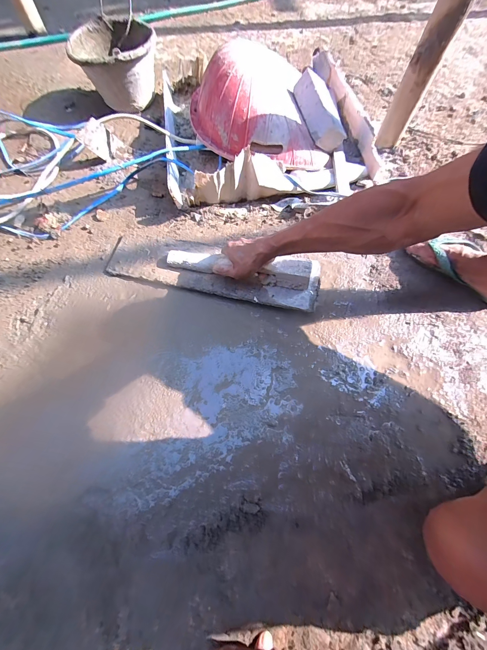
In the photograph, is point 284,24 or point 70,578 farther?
point 284,24

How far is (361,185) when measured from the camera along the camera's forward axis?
2.384 feet

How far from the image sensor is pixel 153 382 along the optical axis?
0.525 metres

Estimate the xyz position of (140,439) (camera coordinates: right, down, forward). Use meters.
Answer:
(-0.187, 0.206, 0.483)

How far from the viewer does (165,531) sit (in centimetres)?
43.1

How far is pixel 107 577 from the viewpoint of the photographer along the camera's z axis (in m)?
0.408

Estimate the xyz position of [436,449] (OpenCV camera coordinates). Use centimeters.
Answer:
(34.2, 22.0, 47.4)

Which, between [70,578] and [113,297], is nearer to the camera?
[70,578]

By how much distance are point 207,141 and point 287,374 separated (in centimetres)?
66.1

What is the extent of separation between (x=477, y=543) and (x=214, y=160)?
0.931m

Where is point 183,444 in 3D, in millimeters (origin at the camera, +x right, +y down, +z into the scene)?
(-108, 214, 477)

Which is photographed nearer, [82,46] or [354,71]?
[82,46]

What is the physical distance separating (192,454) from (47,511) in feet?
0.815

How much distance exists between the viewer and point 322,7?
46.26 inches

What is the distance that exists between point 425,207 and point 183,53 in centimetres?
130.7

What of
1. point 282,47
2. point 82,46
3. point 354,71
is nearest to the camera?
point 82,46

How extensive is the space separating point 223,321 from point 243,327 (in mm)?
45

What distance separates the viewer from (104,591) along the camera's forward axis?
0.403 m

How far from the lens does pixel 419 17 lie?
1090mm

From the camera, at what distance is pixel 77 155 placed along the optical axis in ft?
2.589

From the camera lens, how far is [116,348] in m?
0.556

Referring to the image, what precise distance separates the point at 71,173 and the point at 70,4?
3.689 ft

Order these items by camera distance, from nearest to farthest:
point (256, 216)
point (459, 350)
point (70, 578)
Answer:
point (70, 578)
point (459, 350)
point (256, 216)
